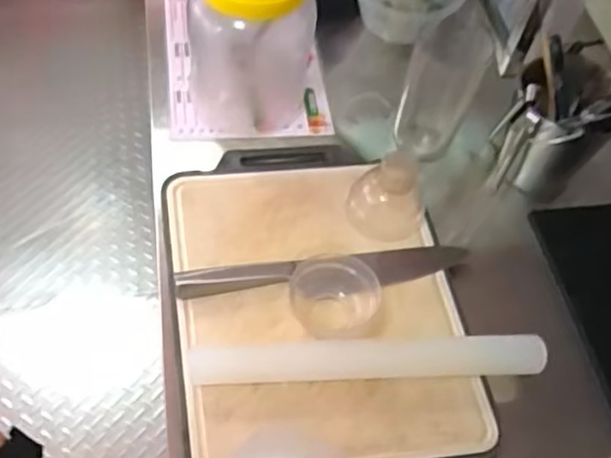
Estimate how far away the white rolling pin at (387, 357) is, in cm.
65.1
